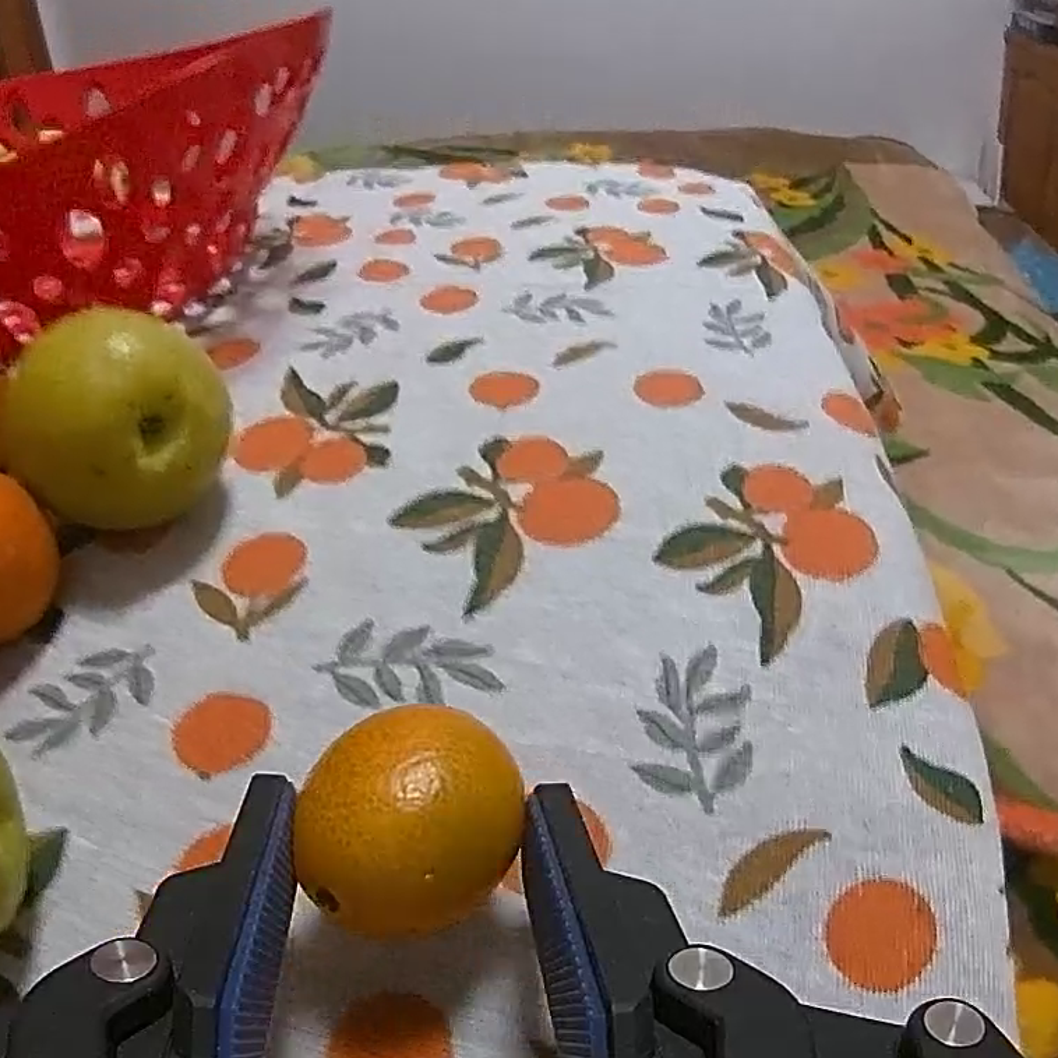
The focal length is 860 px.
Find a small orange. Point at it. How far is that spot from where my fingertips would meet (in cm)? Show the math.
Where the fingertips would meet: at (414, 815), depth ≈ 12.9 cm
Small orange: at (411, 821), depth ≈ 10.9 cm
Forward = object depth − fingertip depth = 10.9 − 12.9 = -2.0 cm
Right of the fingertips ≈ -0.1 cm
Down from the fingertips ≈ -0.5 cm
Total distance = √(forward² + right² + down²) = √((-2.0)² + (-0.1)² + (-0.5)²) = 2.1 cm
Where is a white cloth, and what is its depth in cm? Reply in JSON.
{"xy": [571, 381], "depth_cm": 25.2}
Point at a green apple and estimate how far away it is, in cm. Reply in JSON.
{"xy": [117, 419], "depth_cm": 18.5}
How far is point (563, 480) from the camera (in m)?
0.218
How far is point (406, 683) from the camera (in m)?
0.175
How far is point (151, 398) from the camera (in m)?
0.187
